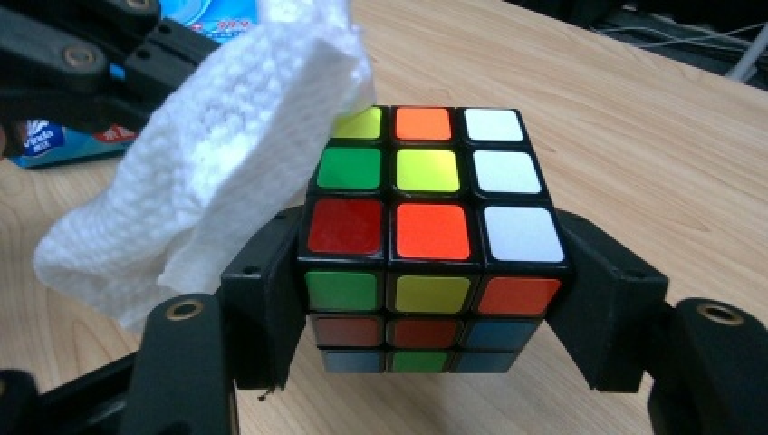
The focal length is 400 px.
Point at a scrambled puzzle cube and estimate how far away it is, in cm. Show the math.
Position in the image: (426, 232)
Edge pixels: (299, 240), (560, 240)
Apparent span = 560 - 299 = 261 px
Real span ≈ 5.0 cm
Distance from the camera = focal length * real span / apparent span = 400 * 5.0 / 261 = 7.7 cm
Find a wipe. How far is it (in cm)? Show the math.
Position in the image: (207, 154)
Edge pixels: (158, 107), (275, 213)
Apparent span = sqrt((275 - 158)^2 + (213 - 107)^2) = 158 px
Real span ≈ 3.3 cm
Distance from the camera = focal length * real span / apparent span = 400 * 3.3 / 158 = 8.4 cm
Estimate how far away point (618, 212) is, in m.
0.234
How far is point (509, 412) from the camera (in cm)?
16.4
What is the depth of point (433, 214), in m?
0.078
